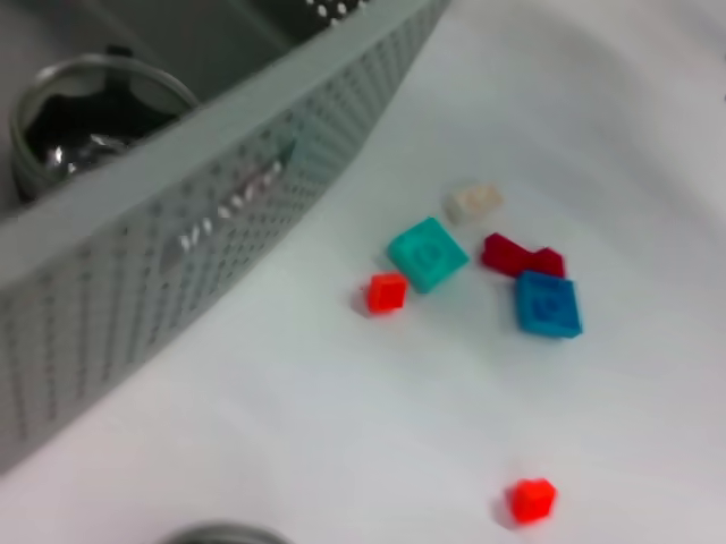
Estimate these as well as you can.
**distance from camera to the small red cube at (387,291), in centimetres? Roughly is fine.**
33

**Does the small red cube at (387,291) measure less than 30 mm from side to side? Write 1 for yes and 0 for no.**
1

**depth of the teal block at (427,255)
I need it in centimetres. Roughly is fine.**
36

